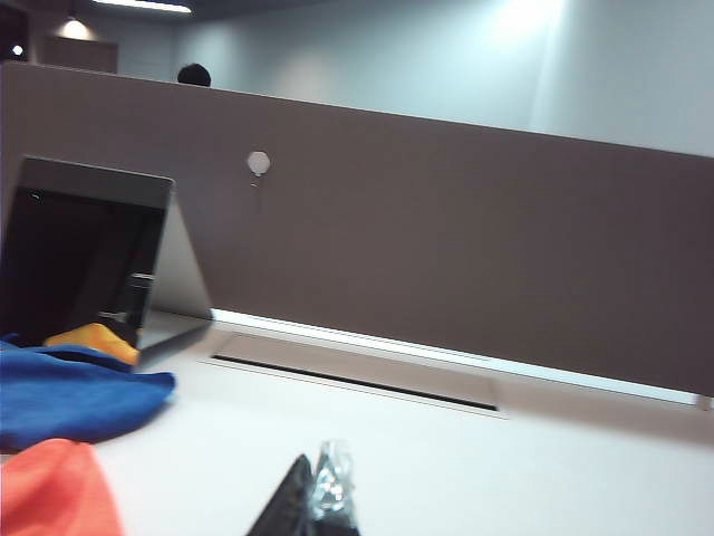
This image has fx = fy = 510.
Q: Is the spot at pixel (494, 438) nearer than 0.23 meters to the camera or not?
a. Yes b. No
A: b. No
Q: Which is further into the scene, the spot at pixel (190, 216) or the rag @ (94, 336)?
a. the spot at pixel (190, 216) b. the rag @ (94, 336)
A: a. the spot at pixel (190, 216)
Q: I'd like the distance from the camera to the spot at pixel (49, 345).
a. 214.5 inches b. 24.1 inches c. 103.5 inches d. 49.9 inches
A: b. 24.1 inches
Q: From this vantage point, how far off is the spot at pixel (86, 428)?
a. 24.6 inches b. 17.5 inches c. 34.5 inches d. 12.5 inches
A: b. 17.5 inches
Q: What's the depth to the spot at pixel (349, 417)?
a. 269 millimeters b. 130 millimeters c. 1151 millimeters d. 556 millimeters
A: d. 556 millimeters
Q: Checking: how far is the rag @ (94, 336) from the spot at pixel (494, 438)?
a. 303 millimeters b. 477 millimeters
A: b. 477 millimeters
